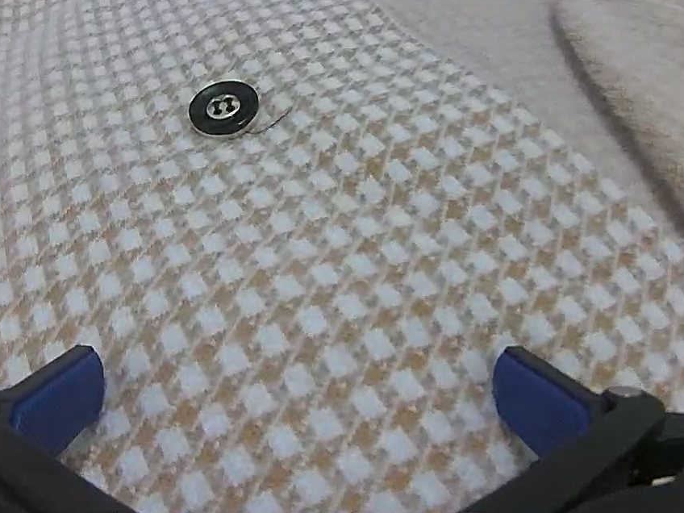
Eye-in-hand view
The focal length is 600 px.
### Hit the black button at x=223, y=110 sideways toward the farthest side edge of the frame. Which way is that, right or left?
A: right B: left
A

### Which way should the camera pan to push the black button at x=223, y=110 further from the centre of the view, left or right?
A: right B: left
A

